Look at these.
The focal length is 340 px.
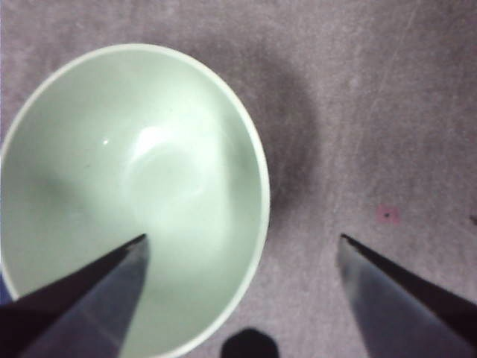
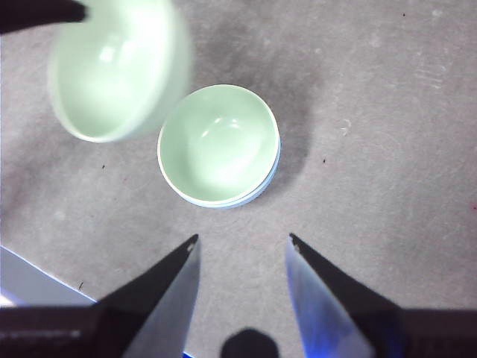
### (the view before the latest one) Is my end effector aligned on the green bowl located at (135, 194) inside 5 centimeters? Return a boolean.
false

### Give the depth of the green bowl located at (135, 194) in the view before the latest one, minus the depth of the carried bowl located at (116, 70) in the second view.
-15.5 centimeters

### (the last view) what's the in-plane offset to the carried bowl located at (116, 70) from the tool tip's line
left 13.7 centimeters and up 4.9 centimeters

